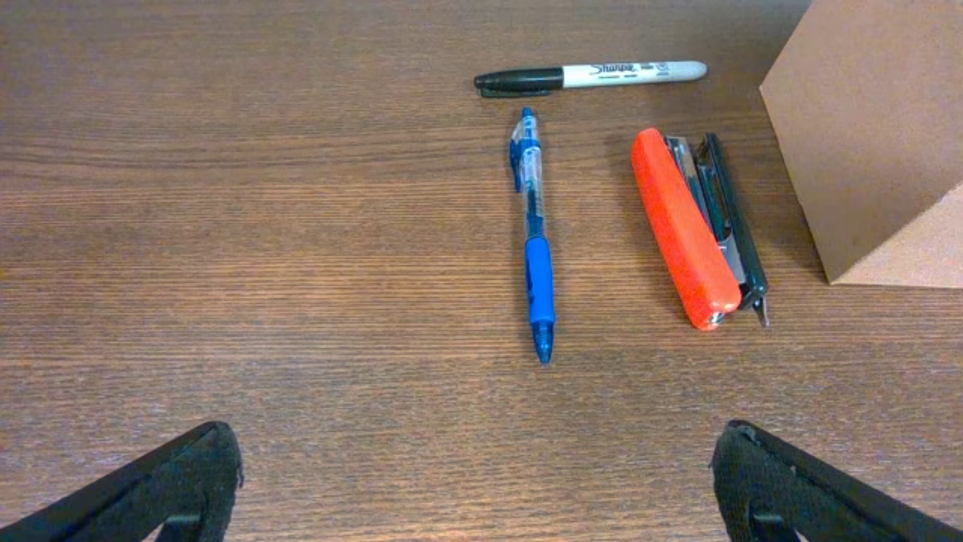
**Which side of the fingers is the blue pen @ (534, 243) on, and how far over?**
2.4 centimeters to the right.

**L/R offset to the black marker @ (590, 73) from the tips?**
6.2 centimeters to the right.

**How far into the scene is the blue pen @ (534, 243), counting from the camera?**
Roughly 22.1 centimeters.

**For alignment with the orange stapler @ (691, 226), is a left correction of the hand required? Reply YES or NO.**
NO.

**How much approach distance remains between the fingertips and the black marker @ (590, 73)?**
Roughly 23.1 centimeters.

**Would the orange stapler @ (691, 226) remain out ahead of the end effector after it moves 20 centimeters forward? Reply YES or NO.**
NO.

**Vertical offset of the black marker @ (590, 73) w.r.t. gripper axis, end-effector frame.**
5.2 centimeters up.

